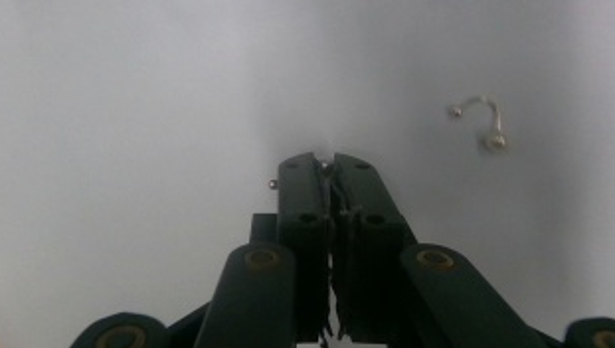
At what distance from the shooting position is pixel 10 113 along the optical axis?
0.104 metres

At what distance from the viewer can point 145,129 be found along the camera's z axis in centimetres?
10.8

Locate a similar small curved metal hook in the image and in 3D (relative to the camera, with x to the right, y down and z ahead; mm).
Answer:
(481,119), at (45, -14, 114)

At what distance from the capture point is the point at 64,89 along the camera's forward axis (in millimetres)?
104

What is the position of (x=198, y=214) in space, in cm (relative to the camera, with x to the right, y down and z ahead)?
(-3.0, 1.1, 11.5)

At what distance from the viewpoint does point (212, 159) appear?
0.111 m

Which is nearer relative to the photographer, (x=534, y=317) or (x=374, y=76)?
(x=374, y=76)

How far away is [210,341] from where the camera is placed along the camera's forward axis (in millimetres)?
50

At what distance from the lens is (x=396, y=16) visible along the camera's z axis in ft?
0.346

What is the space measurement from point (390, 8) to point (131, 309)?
107 millimetres

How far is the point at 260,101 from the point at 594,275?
108 millimetres

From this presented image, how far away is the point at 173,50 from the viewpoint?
103mm

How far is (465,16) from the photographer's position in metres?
0.107

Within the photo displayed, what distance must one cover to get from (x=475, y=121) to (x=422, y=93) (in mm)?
16

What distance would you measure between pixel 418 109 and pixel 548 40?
36 millimetres

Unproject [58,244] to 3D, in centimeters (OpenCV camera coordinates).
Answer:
(-6.9, 1.9, 11.4)

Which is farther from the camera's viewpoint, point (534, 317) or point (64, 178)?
point (534, 317)
